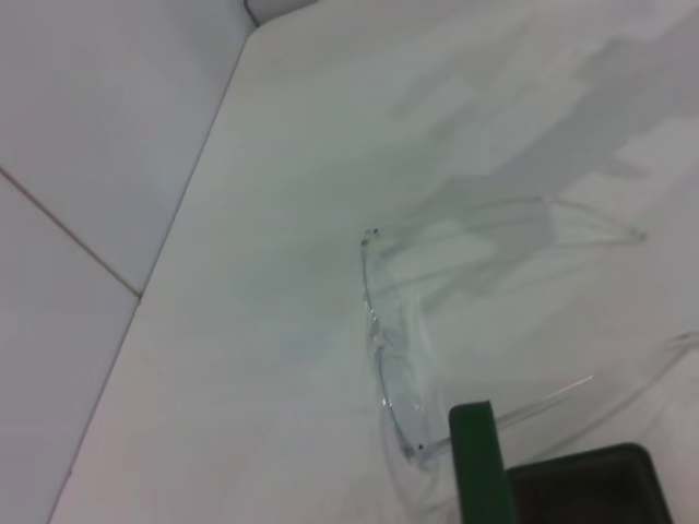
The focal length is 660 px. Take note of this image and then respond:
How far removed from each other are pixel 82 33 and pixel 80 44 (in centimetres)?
1.0

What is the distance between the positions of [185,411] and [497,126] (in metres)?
0.283

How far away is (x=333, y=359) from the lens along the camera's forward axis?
1.287ft

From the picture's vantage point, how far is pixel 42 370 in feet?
1.404

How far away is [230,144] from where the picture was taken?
61.0 centimetres

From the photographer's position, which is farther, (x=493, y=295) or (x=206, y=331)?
(x=206, y=331)

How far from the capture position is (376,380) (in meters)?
0.369

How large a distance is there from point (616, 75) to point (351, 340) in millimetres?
247

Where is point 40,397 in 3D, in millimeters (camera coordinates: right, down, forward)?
(-190, 84, 424)

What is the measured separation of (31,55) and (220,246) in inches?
7.25

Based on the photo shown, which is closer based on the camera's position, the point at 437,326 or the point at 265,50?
the point at 437,326

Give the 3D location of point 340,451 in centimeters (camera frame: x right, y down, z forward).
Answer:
(-0.1, 9.8, 35.0)

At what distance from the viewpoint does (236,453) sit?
381 millimetres

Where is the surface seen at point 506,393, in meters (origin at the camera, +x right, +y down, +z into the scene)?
(0.081, 0.063, 0.329)

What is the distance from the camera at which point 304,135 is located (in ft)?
1.861

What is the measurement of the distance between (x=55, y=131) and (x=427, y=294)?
28.4cm

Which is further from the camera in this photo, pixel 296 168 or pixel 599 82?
pixel 296 168

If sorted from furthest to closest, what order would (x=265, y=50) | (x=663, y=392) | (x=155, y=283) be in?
(x=265, y=50)
(x=155, y=283)
(x=663, y=392)

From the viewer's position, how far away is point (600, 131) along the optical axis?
41.4 cm

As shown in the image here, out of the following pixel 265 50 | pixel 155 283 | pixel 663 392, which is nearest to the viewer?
pixel 663 392

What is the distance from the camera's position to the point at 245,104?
2.123 ft

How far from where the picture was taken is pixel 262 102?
0.636 meters

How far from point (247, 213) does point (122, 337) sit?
13.4 cm
